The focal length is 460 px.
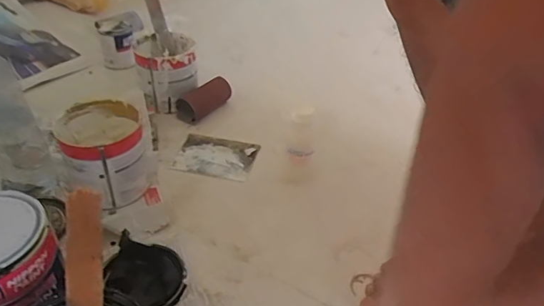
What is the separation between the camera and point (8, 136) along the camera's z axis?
0.558 meters

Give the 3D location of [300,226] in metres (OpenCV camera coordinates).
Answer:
(0.038, 0.097, 0.601)

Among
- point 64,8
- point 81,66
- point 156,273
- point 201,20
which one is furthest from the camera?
point 201,20

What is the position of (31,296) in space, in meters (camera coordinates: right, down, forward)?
(-0.209, 0.124, 0.401)

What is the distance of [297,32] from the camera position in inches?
45.48

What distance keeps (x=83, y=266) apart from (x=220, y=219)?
0.260 meters

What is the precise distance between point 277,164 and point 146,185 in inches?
7.63

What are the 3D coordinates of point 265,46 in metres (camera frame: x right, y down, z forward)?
(-0.014, -0.242, 1.033)

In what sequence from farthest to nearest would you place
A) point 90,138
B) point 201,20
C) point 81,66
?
point 201,20
point 81,66
point 90,138

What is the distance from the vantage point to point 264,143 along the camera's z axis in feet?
2.413

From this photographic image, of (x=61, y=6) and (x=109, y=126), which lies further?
(x=61, y=6)

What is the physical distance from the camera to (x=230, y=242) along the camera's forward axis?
561 mm

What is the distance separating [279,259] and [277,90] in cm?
41.9

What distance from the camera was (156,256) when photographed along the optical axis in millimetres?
541

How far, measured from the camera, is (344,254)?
56.6 cm

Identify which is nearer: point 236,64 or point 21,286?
point 21,286

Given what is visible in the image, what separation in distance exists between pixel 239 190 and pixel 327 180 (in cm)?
12.9

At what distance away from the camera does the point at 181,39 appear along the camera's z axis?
2.620 feet

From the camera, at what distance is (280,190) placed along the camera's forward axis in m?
0.651

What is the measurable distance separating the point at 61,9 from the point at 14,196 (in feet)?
2.728

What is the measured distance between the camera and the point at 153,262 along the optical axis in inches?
21.12

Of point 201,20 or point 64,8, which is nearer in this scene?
point 64,8

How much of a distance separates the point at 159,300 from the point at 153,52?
1.552ft
